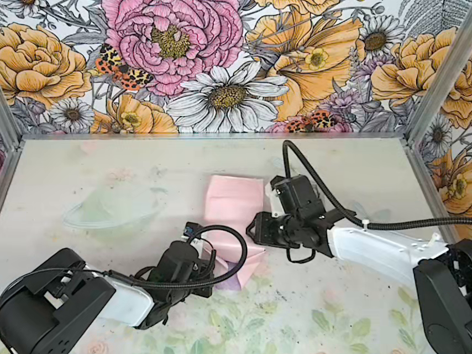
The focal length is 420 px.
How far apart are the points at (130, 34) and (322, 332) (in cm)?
81.4
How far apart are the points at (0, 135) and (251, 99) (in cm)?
73.6
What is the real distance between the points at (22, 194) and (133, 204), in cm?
30.6
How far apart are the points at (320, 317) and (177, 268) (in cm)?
36.7
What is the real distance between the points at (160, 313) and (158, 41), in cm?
66.2
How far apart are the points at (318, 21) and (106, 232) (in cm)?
73.0
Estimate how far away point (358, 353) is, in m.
0.85
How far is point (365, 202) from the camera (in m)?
1.10
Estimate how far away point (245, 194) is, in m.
1.02
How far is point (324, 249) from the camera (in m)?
0.69
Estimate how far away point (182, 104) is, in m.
1.20
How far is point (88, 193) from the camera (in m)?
1.13
